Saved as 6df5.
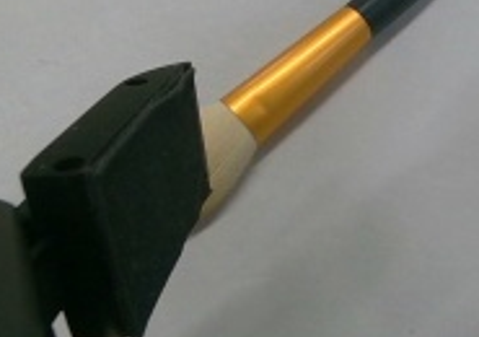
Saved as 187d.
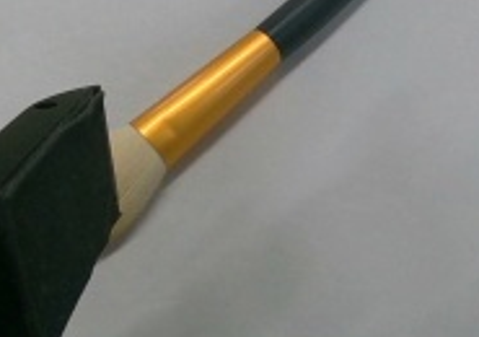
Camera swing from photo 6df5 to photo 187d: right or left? right
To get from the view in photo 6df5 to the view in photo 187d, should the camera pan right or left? right
